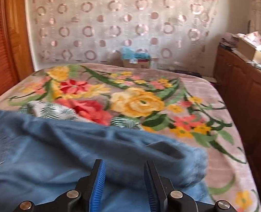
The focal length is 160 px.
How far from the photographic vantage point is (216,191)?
44.1 cm

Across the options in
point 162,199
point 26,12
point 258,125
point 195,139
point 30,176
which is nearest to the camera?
point 162,199

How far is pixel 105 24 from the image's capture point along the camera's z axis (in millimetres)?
1638

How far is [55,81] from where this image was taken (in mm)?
1030

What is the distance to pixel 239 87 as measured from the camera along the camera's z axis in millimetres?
1232

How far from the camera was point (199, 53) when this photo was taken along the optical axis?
168.0 cm

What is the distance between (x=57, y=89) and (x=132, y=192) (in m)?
0.932

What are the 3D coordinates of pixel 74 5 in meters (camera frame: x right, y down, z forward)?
(-0.617, -1.184, 1.499)

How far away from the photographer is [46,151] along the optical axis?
0.767ft

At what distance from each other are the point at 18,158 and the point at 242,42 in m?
1.741

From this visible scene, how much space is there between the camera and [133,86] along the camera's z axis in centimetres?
103.3

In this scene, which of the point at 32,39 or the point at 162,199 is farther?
the point at 32,39

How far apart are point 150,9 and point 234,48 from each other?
3.197 feet

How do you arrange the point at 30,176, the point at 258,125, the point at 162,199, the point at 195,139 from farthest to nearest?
the point at 258,125 > the point at 195,139 > the point at 30,176 > the point at 162,199

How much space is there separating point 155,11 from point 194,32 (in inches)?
19.37

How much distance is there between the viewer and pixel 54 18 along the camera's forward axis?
1577mm

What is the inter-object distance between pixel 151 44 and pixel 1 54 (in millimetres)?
1504

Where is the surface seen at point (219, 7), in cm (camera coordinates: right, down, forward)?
(101.5, -117.0, 135.7)

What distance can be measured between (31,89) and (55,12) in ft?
4.025

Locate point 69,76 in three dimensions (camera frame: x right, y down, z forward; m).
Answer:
(-0.444, -0.224, 1.103)

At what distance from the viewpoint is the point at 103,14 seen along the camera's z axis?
1.567 metres

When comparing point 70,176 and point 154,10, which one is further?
point 154,10

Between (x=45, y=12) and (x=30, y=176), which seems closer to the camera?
(x=30, y=176)
